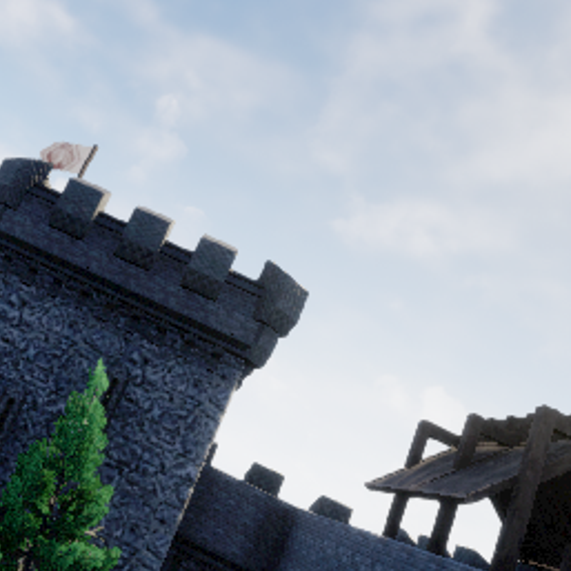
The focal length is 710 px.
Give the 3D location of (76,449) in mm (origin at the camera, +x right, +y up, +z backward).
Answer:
(-4749, -3693, -15634)

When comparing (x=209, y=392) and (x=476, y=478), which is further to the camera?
(x=209, y=392)

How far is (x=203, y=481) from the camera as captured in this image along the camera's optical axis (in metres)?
26.0

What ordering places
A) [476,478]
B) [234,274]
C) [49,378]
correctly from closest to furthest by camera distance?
[476,478] → [49,378] → [234,274]

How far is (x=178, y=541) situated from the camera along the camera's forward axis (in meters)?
25.5

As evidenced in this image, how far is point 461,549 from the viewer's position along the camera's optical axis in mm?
24068

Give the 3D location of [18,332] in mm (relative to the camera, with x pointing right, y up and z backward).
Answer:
(-9230, -1688, -23332)

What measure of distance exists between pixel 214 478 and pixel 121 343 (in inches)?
239

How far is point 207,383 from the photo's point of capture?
24351 millimetres

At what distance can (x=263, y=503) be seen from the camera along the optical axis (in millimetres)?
26270

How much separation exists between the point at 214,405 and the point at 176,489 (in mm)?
2936

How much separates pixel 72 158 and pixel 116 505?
1587 centimetres

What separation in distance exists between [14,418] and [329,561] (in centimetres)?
1060

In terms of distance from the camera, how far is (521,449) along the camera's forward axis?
57.1 ft

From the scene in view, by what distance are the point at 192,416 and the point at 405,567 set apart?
1008 centimetres

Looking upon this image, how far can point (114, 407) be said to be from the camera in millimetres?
23437

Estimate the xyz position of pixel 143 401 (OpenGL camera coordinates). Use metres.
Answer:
(-4.93, -3.90, -23.76)

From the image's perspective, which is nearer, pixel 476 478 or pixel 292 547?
pixel 476 478

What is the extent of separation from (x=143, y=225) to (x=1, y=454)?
8879mm

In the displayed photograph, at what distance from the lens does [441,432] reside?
20819 mm

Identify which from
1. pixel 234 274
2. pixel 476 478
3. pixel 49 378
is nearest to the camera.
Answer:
pixel 476 478

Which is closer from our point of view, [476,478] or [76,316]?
[476,478]

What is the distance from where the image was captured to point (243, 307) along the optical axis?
2469 centimetres
